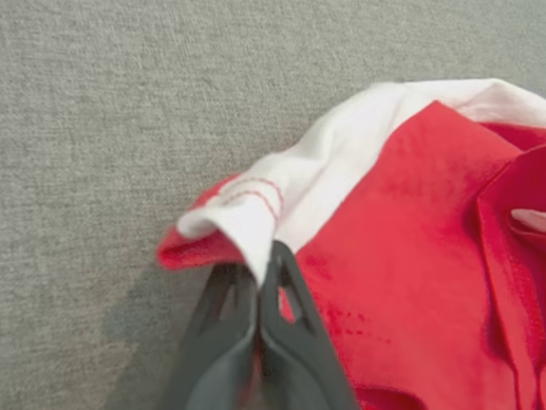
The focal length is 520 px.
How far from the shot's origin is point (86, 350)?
0.359 feet

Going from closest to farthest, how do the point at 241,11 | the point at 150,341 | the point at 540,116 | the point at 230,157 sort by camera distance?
the point at 150,341 < the point at 230,157 < the point at 241,11 < the point at 540,116

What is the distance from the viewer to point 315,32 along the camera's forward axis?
19.3 centimetres

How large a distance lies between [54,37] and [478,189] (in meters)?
0.138

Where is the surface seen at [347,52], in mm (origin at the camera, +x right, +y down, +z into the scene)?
(28, -57, 198)

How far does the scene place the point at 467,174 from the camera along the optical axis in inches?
6.75

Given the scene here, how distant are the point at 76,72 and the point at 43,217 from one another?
0.140 feet

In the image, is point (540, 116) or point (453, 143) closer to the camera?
point (453, 143)

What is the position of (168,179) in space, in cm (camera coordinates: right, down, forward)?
(-2.8, -0.7, 13.6)

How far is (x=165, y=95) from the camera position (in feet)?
0.479

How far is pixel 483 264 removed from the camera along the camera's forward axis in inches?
6.69

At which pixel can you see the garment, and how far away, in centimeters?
(515, 309), 16.6 centimeters

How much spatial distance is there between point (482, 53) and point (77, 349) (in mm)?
229

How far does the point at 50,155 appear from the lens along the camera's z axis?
12.1 centimetres

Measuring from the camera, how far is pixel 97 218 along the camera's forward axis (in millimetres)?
122

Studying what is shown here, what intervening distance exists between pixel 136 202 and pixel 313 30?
0.338ft

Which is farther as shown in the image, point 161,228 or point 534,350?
point 534,350

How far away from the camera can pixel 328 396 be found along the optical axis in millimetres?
65
